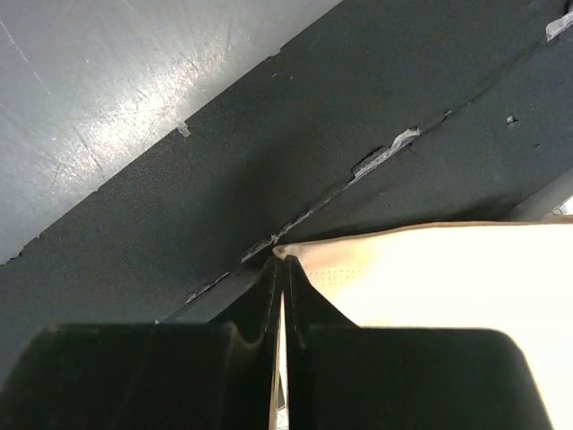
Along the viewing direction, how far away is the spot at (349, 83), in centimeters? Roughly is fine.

13 cm

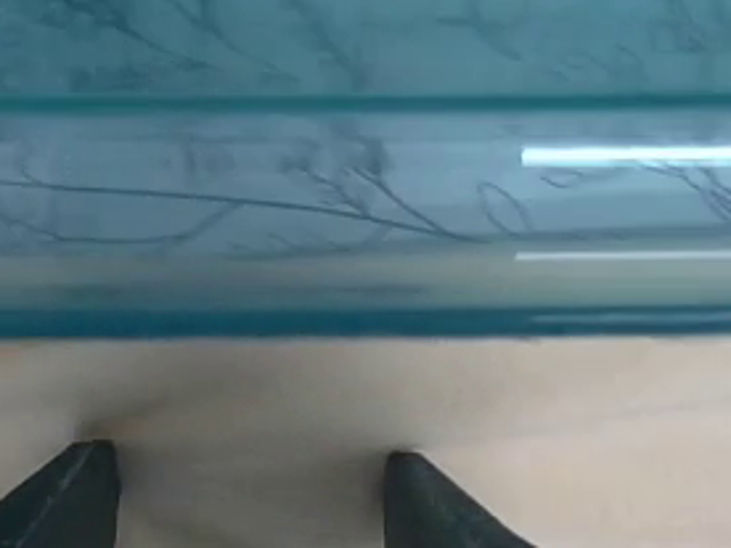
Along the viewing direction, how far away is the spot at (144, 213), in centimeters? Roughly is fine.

14 cm

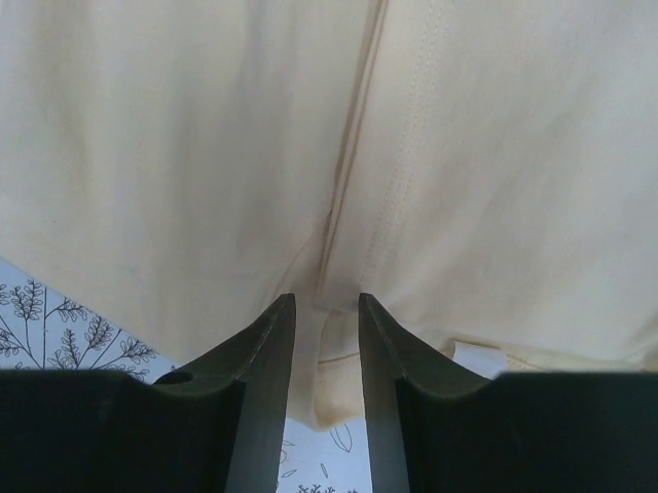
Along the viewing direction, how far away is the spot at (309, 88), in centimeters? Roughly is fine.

14 cm

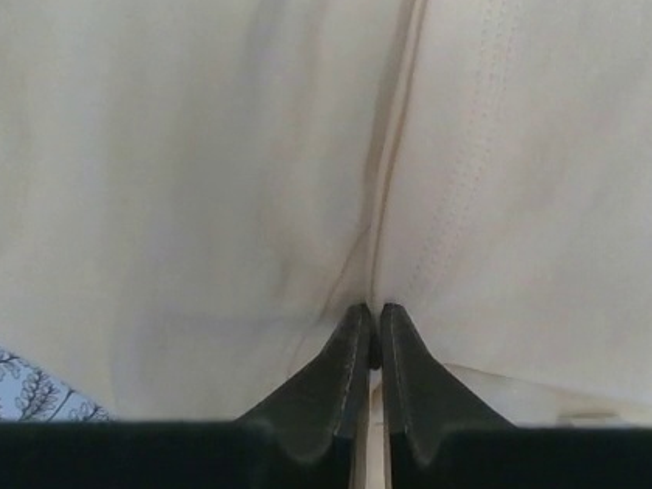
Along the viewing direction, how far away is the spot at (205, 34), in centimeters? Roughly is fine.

15 cm

